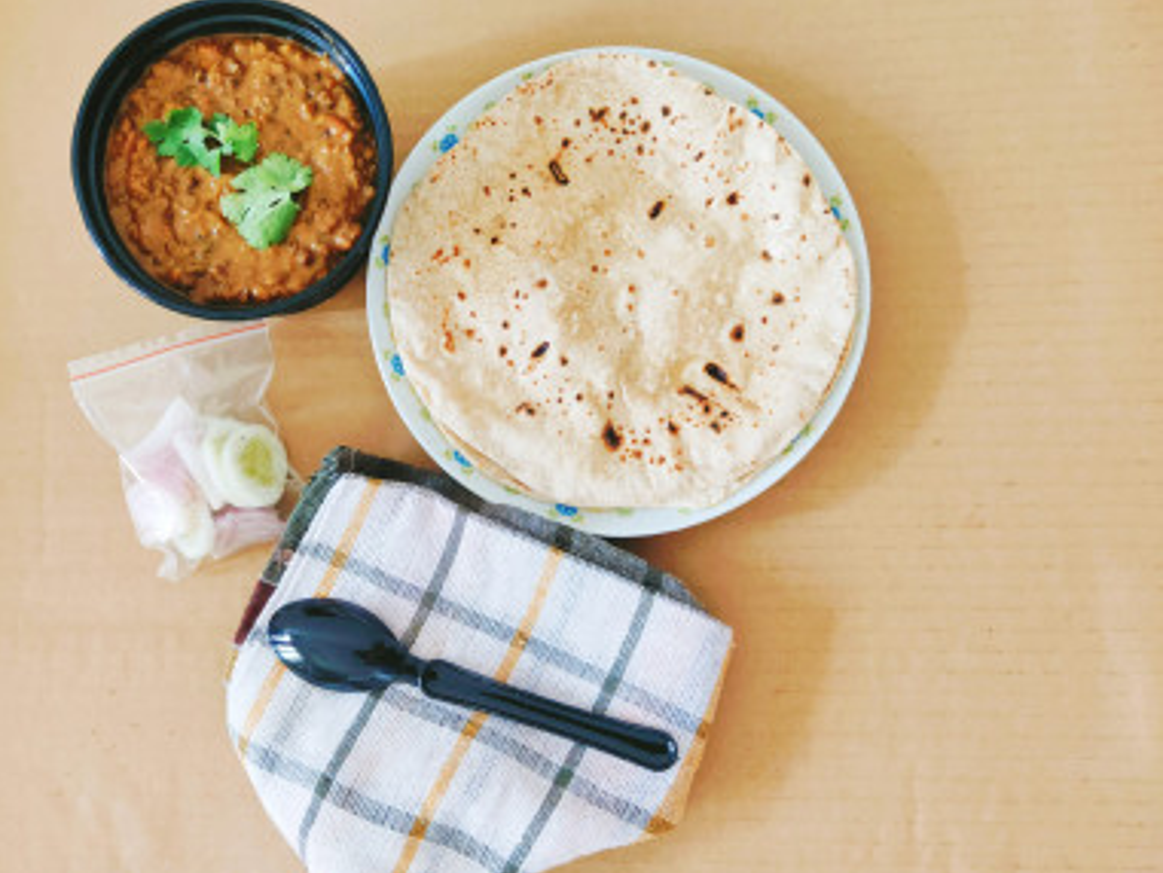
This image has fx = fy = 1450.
What's the overall length of the plastic zip bag @ (190, 441), in centimeters?
Answer:
Around 9.7 centimeters
What's the overall length of the black plastic spoon @ (389, 660), in centimeters?
Answer:
Around 17.1 centimeters
Before I pick it up, is the round flatbread @ (621, 291) wider than 10 centimeters? Write 1 for yes and 0 for no.
Answer:
1
will need to grip the white ceramic plate @ (599, 514), how wide is it
(Unit: centimeters)
Answer:
Around 20.6 centimeters
Tell me how far into the scene the white ceramic plate @ (599, 514) sits, measured from the camera. (Unit: centimeters)
Answer:
Around 59.0 centimeters
Find the true width of the black bowl @ (135, 68). (Unit: centimeters)
Answer:
Around 13.0 centimeters
